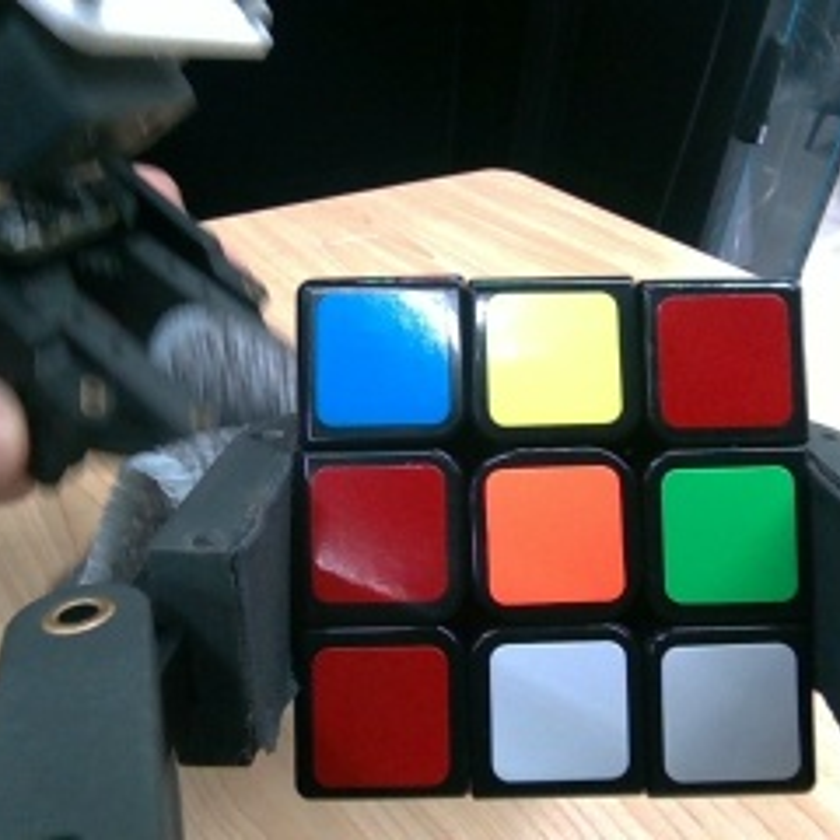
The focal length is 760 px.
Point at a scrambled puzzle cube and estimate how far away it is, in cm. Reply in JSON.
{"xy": [554, 516], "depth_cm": 8.5}
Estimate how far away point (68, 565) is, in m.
0.27
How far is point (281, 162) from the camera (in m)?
1.16
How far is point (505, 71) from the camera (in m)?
1.43
